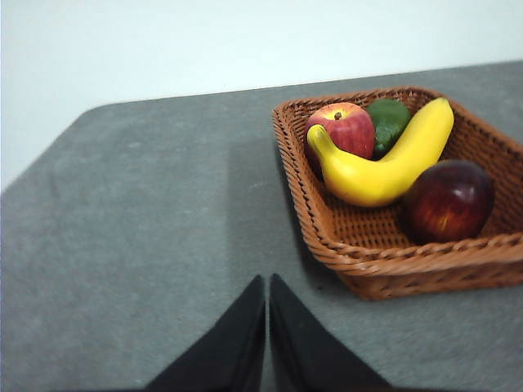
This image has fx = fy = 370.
To put the banana where the red apple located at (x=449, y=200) is, should it go right or left in the photo? right
Keeping the wicker basket located at (x=429, y=269) still, would the gripper need to go left to be in line with it? (yes/no) No
Which way does the red apple have to go in the picture to reach the wicker basket located at (x=429, y=269)? Up or down? down
In the frame, which way do you look from the banana to find the wicker basket located at (x=429, y=269): down or up? down
